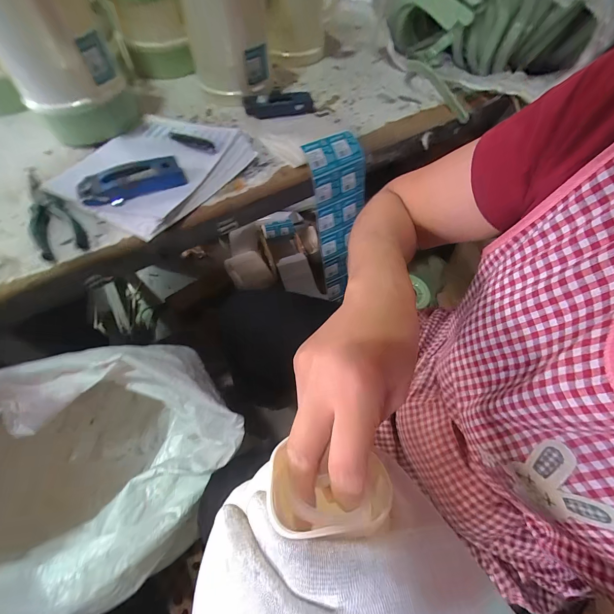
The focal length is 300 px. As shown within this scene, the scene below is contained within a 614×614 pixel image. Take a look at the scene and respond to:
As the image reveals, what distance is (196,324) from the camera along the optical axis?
1071mm

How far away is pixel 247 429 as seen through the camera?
813 mm

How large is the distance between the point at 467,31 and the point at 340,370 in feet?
2.610

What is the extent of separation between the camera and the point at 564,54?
61.1 cm

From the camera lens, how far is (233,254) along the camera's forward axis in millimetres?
1190

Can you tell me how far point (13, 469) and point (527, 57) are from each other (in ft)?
3.724

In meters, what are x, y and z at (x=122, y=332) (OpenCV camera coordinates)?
(-0.647, 0.090, 1.036)

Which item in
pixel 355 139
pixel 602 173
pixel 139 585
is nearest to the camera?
pixel 602 173

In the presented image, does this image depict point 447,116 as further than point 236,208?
Yes

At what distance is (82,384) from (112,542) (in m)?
0.196

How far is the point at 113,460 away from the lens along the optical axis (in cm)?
54.1

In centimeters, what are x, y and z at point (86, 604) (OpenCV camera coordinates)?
(-24.0, 32.4, 32.3)

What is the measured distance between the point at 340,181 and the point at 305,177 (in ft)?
0.236

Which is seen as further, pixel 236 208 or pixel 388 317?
pixel 236 208

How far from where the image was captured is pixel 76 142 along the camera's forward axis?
502 millimetres

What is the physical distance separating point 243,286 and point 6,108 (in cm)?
76.0

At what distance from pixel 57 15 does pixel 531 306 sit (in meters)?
0.608

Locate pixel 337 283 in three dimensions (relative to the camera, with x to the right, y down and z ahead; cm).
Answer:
(6.9, -5.3, 67.6)

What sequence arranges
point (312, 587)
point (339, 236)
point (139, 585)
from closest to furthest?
1. point (312, 587)
2. point (139, 585)
3. point (339, 236)

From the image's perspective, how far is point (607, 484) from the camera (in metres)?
0.182

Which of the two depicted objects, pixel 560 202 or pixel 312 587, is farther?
pixel 560 202

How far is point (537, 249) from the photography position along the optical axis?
0.228 meters

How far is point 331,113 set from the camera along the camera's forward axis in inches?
23.02
